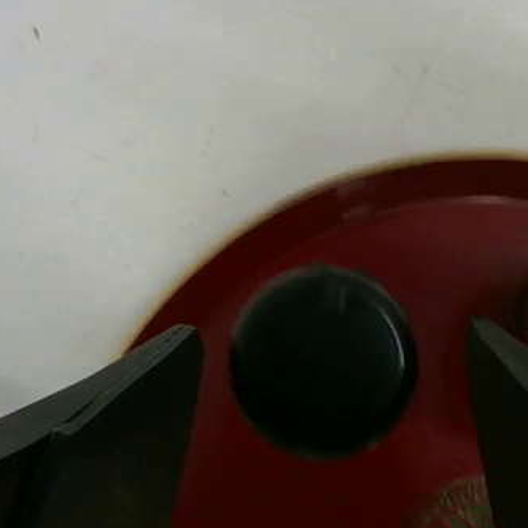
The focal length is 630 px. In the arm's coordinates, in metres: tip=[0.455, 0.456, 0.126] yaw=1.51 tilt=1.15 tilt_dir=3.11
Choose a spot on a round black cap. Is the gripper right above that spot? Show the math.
Round black cap: pixel (323, 355)
Where the gripper would land: (331, 337)
Error right in the image ≈ 0.000 m
Error up in the image ≈ -0.007 m
Image right, in the arm's axes = (cos(yaw), sin(yaw)) = (cos(1.51), sin(1.51)) = (0.061, 0.998)
Image up, in the arm's axes = (-sin(yaw), cos(yaw)) = (-0.998, 0.061)
Move = error right × image right + error up × image up = 0.000 × (0.061, 0.998) + (-0.007) × (-0.998, 0.061) = (0.007, 0.000) m
New position = tip + move = (0.455, 0.456) + (0.007, 0.000) = (0.462, 0.456) m
Length of the move = √(0.007² + 0.000²) = 0.007 m
Lined up (within 0.02 m)? 0.007 < 0.02, so yes
